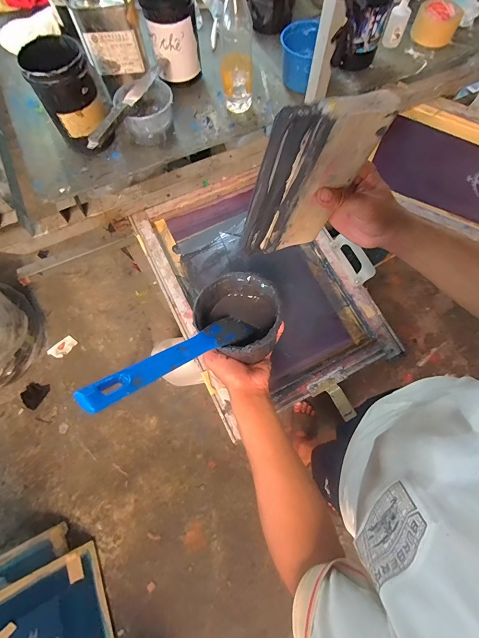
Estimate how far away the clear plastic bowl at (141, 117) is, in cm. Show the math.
Edges: (157, 77), (157, 145)
True size: about 14.2 cm
Apparent size = 145 - 77 = 68 px
Focal length: about 310 px
Depth = focal length * true size / apparent size = 310 * 14.2 / 68 = 64.7 cm
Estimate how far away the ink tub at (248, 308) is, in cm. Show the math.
Edges: (241, 272), (242, 363)
True size: about 12.8 cm
Apparent size = sqrt((242 - 241)^2 + (363 - 272)^2) = 91 px
Depth = focal length * true size / apparent size = 310 * 12.8 / 91 = 43.6 cm
